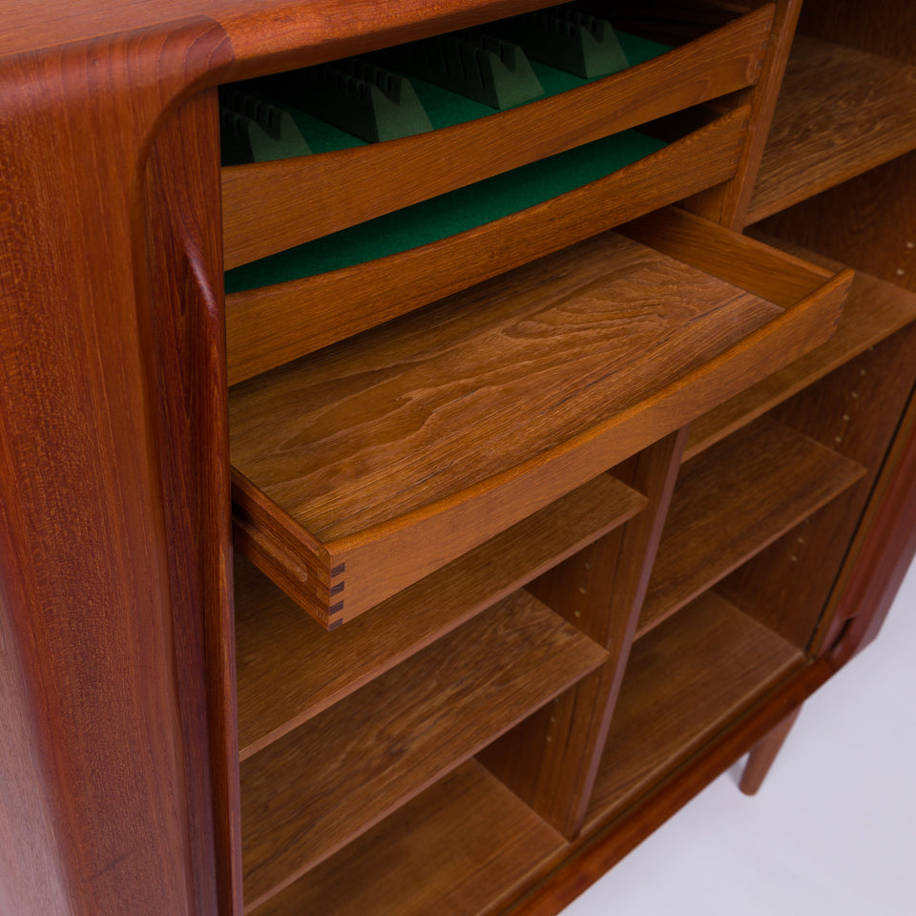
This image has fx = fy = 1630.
Question: Can you tell how far point (787,595) is from the camera? Tell me briefly.
Answer: I'd estimate 2.02m.

Question: Can you tell how far the cabinet leg at (765,755) is from the camera? Tell me briefly.
Answer: I'd estimate 1.98m.

Question: Can you tell how far point (769,524) is from the camera? Tell me briefly.
Answer: I'd estimate 1.77m.

Question: Can you tell how far the wooden tray at (506,402) is from the camera? Tell me briefly.
Answer: I'd estimate 1.20m.

Question: Can you tell how far the vertical divider panel at (607,621) is from the camera? Tell me briefly.
Answer: I'd estimate 1.54m.

